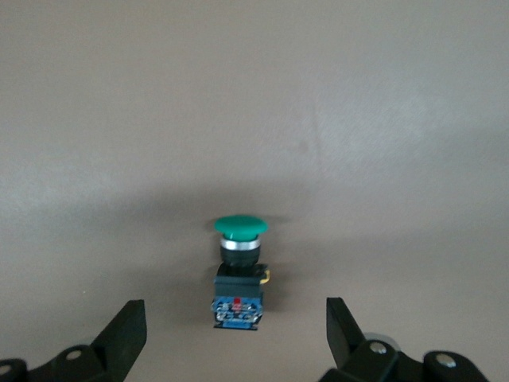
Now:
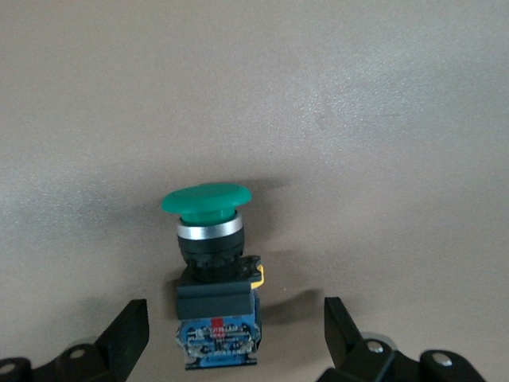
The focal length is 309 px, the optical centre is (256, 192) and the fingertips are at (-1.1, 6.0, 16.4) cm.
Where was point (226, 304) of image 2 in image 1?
[244, 290]
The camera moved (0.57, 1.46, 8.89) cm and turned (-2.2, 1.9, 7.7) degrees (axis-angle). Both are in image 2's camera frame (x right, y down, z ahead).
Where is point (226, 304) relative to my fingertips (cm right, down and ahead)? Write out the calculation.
In image 1: (244, 290)
Lens distortion: small
Without the rotation = (244, 290) rotated by (2.2, -1.9, -7.7) degrees = (246, 279)
Shift in y = 279 - 304 = -25 px
Pixels from centre = 279 - 192 = 87 px
Depth = (focal length * move down - pixels from centre * move ahead) / shift = (309 * 1.46 - 87 * 8.89) / (-25) = (451.14 - 773.43) / (-25) = -322.29 / (-25) = 12.9 cm
Right of the camera = (x - centre x) * depth / focal length = (226 - 256) * 12.9 / 309 = -1.3 cm
Down from the camera = (y - centre y) * depth / focal length = (304 - 192) * 12.9 / 309 = 4.7 cm
Offset = (right, down, depth) - fingertips = (-1.3, 4.7, 12.9) - (-1.1, 6.0, 16.4) = (-0.2, -1.3, -3.5) cm
Would closing now pinch that exact spot? maybe
